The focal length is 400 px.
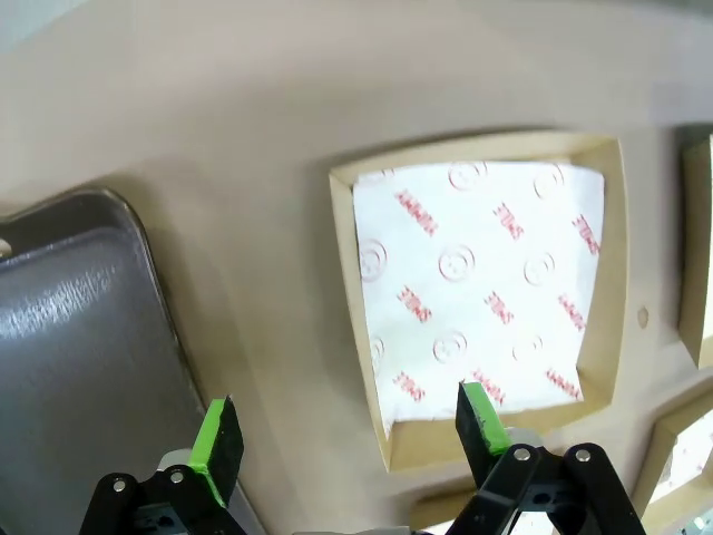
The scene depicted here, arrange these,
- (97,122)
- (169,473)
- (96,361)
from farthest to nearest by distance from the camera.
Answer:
(96,361) > (97,122) > (169,473)

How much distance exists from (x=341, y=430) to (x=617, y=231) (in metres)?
0.175

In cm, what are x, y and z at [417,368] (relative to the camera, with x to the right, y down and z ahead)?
(3.1, 4.9, 20.1)

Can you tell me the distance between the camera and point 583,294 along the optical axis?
0.646 ft

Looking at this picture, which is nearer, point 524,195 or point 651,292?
point 524,195

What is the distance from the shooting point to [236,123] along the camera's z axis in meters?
0.165

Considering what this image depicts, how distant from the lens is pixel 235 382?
0.197 m

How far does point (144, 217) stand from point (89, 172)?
0.129 ft

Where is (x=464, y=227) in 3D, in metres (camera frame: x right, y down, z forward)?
(0.051, -0.021, 0.183)

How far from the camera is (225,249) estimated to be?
179 mm

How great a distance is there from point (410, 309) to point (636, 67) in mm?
189

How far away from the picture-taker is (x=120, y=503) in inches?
2.83

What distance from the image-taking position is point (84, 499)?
0.701 feet

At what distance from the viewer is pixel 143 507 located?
7.7cm

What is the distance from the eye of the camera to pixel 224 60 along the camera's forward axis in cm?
15.7

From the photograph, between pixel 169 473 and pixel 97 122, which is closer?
pixel 169 473

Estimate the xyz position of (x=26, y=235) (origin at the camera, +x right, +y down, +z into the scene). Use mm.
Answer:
(-167, -19, 155)

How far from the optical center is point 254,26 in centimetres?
15.4

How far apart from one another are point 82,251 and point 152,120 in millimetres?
74

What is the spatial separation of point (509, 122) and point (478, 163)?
2.7 centimetres

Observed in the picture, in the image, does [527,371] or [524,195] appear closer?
[524,195]

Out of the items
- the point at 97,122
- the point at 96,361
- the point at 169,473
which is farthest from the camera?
the point at 96,361

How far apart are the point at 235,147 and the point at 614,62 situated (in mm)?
201
